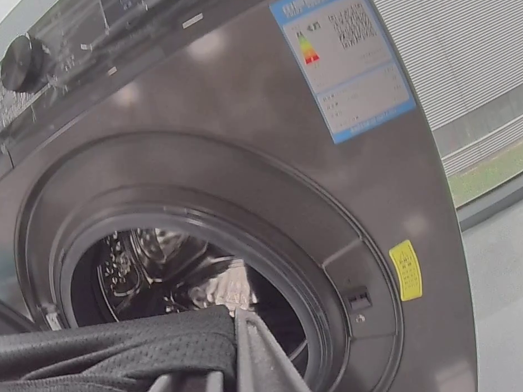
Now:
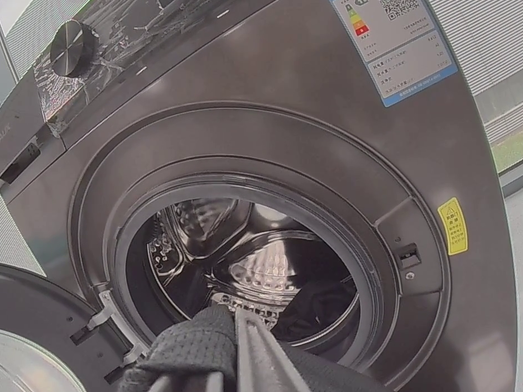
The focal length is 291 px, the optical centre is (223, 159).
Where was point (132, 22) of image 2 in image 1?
[79, 39]
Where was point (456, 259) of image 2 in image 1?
[409, 305]
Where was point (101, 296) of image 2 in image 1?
[48, 318]
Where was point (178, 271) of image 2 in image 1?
[136, 292]
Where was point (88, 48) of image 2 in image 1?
[36, 64]
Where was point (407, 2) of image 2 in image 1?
[364, 30]
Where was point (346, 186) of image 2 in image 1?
[292, 224]
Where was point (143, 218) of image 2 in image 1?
[86, 244]
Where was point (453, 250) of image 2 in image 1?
[406, 295]
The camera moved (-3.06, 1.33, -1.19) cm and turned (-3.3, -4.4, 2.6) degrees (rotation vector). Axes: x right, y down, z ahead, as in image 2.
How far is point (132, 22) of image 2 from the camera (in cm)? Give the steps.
In image 1: (79, 39)
Lens distortion: too large to triangulate
Depth ≈ 24.5 cm
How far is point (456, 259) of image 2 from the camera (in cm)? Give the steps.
In image 1: (409, 305)
Lens distortion: too large to triangulate
Depth ≈ 21.1 cm
